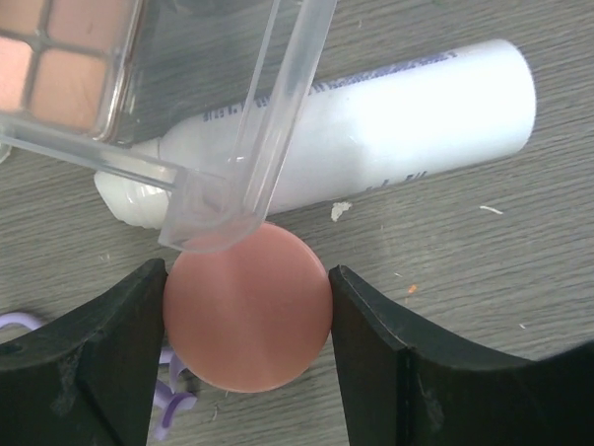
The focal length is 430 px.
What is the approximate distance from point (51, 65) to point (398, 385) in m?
0.113

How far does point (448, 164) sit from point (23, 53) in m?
0.141

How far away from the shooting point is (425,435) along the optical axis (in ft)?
0.226

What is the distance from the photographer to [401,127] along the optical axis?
0.490 ft

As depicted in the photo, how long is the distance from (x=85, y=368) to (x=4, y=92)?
0.080 metres

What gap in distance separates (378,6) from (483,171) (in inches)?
3.36

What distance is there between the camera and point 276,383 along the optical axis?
12.8cm

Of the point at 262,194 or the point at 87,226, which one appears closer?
the point at 262,194

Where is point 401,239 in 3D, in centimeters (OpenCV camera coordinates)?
(4.5, 0.7, 19.0)

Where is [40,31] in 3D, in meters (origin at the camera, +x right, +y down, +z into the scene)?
(-0.068, -0.051, 0.106)

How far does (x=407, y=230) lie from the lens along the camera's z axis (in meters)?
0.190

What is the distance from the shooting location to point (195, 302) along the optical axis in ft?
0.419

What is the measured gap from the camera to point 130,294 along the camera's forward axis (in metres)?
0.106

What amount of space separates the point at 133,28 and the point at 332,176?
0.261ft

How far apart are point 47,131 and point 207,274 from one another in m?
0.060

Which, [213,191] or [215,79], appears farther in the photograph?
[215,79]

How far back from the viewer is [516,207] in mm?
193

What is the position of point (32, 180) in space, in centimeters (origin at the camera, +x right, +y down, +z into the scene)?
(-12.0, -1.9, 18.2)

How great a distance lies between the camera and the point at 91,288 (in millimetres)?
182

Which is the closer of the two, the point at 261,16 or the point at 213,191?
the point at 213,191

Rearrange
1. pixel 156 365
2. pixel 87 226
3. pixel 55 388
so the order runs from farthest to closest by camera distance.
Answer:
pixel 87 226
pixel 156 365
pixel 55 388

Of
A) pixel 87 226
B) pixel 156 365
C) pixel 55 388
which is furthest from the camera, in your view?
pixel 87 226

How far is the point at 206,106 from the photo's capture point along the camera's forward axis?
186 mm
